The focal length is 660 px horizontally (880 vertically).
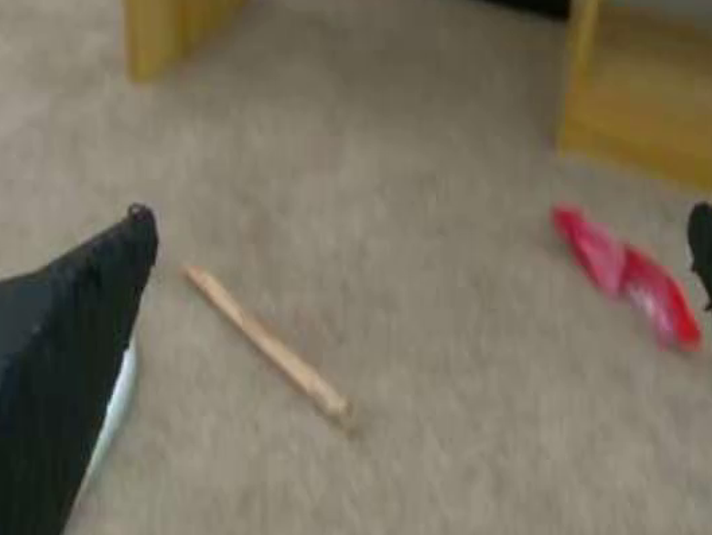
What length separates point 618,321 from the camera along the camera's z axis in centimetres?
76.6

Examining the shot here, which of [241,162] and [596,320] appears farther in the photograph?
[241,162]

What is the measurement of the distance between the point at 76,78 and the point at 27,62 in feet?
0.295

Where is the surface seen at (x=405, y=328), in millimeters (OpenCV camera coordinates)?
(56, 50, 729)

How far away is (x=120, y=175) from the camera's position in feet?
2.846

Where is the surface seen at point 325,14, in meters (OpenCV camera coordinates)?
(-0.061, -0.378, 1.284)

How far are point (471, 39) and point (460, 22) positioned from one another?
0.233 feet

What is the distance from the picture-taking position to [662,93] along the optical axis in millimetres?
985

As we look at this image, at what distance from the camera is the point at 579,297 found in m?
0.785

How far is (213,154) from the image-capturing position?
3.006 feet

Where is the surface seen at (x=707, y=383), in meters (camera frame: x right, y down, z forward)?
(0.388, 0.096, 0.710)

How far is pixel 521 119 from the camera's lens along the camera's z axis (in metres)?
1.072

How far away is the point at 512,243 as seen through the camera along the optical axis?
84.7cm

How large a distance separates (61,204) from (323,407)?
0.408 metres

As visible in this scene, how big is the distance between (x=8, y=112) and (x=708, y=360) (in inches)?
37.72

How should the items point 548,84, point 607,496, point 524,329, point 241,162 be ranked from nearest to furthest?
point 607,496 < point 524,329 < point 241,162 < point 548,84

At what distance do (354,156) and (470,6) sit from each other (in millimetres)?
580

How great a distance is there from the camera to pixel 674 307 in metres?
0.733

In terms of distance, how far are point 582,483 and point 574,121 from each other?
0.511 metres

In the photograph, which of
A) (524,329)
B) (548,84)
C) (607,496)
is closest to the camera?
(607,496)

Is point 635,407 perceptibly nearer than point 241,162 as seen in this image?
Yes

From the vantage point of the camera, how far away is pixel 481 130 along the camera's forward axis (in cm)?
103.2

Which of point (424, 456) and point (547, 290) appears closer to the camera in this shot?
point (424, 456)
